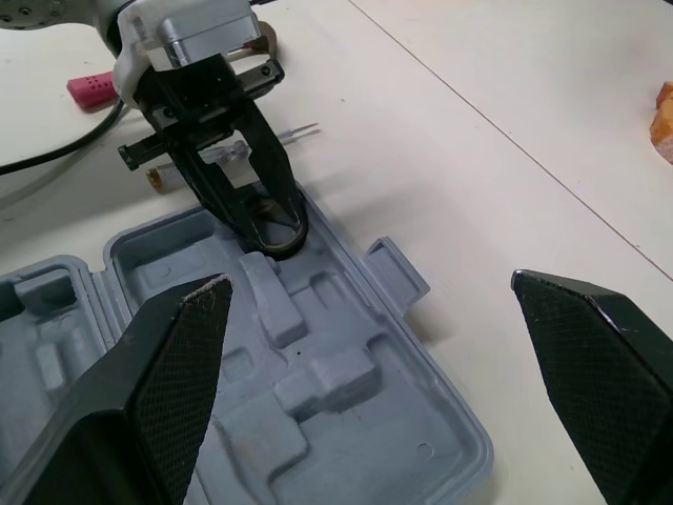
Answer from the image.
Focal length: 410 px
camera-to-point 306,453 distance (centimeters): 18.1
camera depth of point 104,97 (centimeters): 30.9
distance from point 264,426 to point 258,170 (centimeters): 14.3
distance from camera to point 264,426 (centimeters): 18.4
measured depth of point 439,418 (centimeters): 19.0
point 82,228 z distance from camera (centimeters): 24.5
